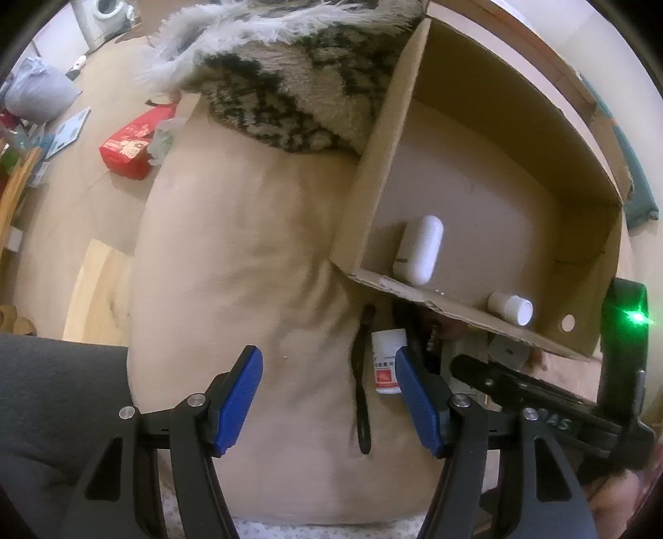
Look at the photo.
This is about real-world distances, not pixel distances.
the spot at pixel 224,115 ↔ the spot at pixel 524,183 distance - 0.32 meters
the spot at pixel 192,384 depth value - 0.16 meters
farther from lens, the spot at pixel 127,265 or the spot at pixel 406,80 - The spot at pixel 127,265
the spot at pixel 224,115 depth estimate - 0.19 meters
camera depth of the spot at pixel 378,181 - 0.10 meters
the spot at pixel 524,183 camera depth - 0.21 meters
sensor-to-spot at pixel 250,224 distance - 0.19 meters
